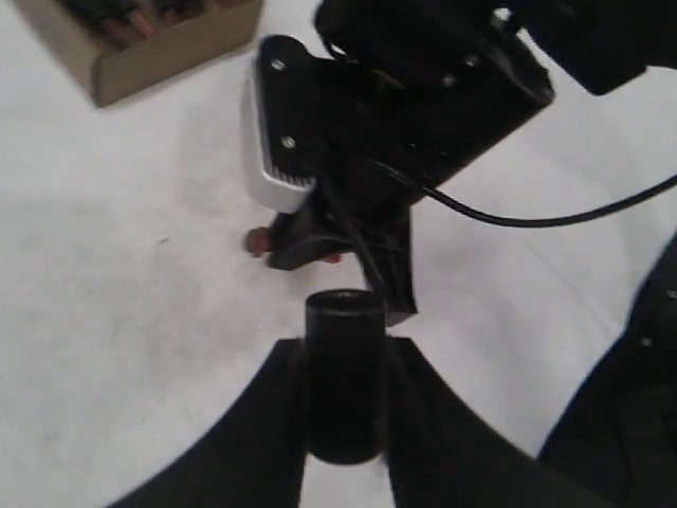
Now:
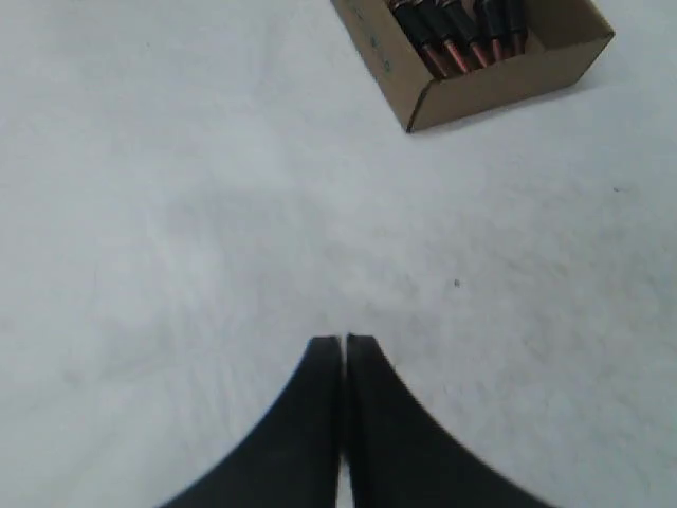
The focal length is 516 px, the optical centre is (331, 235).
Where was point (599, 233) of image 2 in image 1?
hidden
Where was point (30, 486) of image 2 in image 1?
out of view
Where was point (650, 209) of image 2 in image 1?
hidden
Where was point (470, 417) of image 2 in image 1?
[226, 313]
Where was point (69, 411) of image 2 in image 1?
out of view
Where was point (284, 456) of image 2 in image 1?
on the gripper
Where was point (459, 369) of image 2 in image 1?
[212, 277]
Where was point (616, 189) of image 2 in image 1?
hidden
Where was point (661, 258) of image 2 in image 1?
hidden
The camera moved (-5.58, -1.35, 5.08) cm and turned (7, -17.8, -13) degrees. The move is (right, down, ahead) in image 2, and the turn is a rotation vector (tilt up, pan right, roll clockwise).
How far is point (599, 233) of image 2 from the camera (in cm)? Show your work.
In image 1: hidden, so can't triangulate
Depth ≈ 36.6 cm
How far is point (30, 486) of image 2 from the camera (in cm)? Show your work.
In image 1: out of view, so can't triangulate
Depth ≈ 25.0 cm
